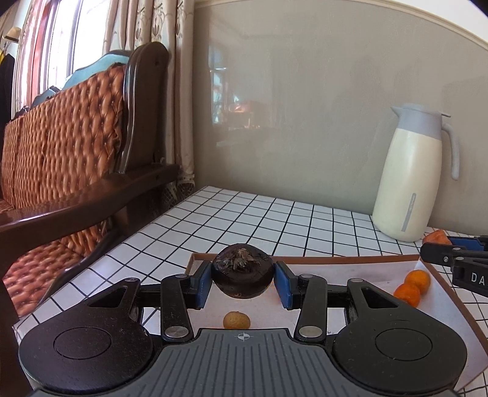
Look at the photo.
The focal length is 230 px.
Which is at a greater distance from the camera, the dark brown mangosteen or the small yellow-brown fruit? small yellow-brown fruit
Using depth, how far is the table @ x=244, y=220 from the small yellow-brown fruit @ x=236, y=320? Give it in cm. 26.2
How wide is the dark brown mangosteen, so I know how far to open the claw? Give it in cm. 3.8
Please report the distance between the lens and the table. Give it in cm. 44.8
